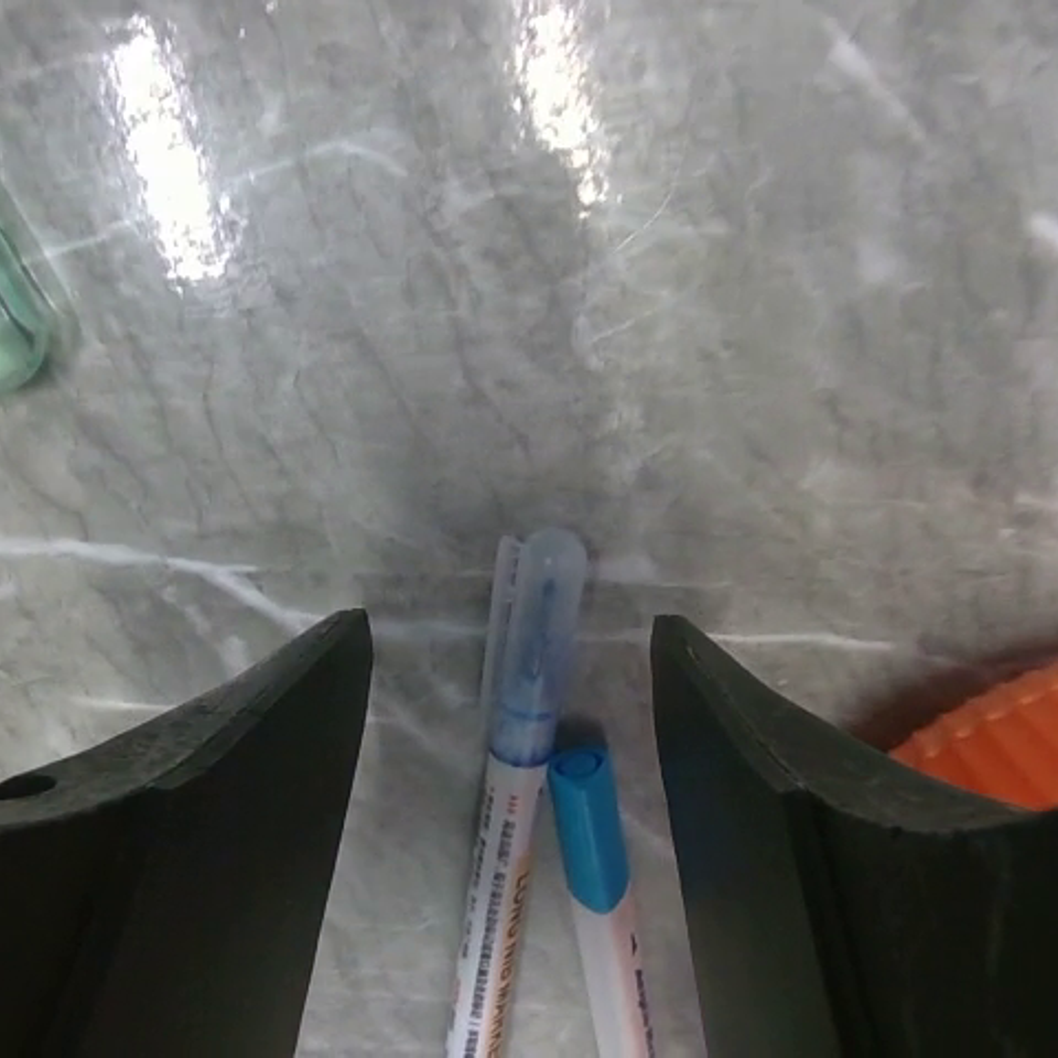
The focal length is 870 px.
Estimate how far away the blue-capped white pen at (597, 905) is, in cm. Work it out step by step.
True size ~ 1.1 cm
Edge pixels: (574, 910), (630, 900)
Size in the image = sqrt((630 - 574)**2 + (910 - 900)**2) = 57 px
Distance = focal length * true size / size in the image = 870 * 1.1 / 57 = 16.8 cm
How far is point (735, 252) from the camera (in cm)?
14.0
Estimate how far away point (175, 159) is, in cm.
13.0
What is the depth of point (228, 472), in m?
0.15
